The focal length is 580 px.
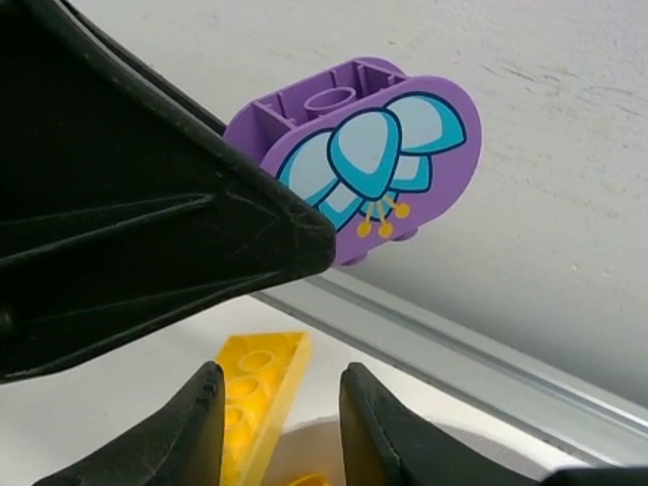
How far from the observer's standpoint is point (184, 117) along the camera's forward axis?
0.349ft

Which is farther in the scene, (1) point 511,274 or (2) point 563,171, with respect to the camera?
(1) point 511,274

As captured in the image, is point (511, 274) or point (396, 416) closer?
point (396, 416)

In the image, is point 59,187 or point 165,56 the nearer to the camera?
point 59,187

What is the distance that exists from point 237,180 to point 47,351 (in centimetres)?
5.0

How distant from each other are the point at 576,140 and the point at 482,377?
132 millimetres

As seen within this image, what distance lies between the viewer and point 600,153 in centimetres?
25.9

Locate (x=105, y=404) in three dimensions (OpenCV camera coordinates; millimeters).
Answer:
(-112, 83, 285)

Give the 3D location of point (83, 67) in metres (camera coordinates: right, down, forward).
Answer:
(-0.039, -0.029, 0.094)

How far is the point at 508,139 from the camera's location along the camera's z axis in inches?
10.97

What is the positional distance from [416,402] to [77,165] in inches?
8.84

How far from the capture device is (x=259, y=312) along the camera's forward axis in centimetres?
32.8

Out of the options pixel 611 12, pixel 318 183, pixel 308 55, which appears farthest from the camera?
pixel 308 55

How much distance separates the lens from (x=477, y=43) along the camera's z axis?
10.24 inches

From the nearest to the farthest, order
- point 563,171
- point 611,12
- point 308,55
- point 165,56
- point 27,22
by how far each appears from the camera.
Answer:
point 27,22 < point 611,12 < point 563,171 < point 308,55 < point 165,56

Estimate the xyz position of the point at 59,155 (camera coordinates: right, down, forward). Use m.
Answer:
(-0.045, -0.015, 0.098)

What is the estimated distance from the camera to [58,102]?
0.095m

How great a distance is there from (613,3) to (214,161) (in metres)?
0.183

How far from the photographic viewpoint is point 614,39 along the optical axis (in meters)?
0.230

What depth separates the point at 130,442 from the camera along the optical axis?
0.298 ft

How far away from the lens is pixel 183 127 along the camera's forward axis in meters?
0.106

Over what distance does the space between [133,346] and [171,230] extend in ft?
0.716

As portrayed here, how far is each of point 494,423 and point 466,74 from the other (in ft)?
0.537
